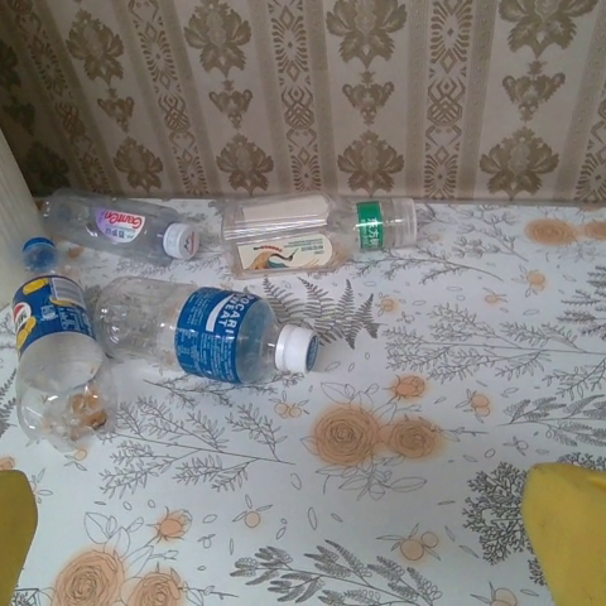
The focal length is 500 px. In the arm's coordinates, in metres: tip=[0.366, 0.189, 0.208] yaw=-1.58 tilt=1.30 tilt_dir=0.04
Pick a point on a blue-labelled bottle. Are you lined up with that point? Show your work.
Blue-labelled bottle: at (207, 335)
Where the gripper would land, going straight down: below the picture
Offset right in the picture ≈ -0.065 m
Offset up in the picture ≈ 0.182 m
Picture right, in the arm's axes = (cos(yaw), sin(yaw)) = (cos(-1.58), sin(-1.58)) = (-0.009, -1.000)
Picture up, in the arm's axes = (-sin(yaw), cos(yaw)) = (1.000, -0.009)
Move = offset right * picture right + offset up * picture up = -0.065 * (-0.009, -1.000) + 0.182 * (1.000, -0.009) = (0.183, 0.063) m
Goal = tip + move = (0.366, 0.189) + (0.183, 0.063) = (0.549, 0.252) m
Length of the move = sqrt(0.183^2 + 0.063^2) = 0.194 m
Lined up (within 0.02 m)? 0.194 >= 0.02, so no
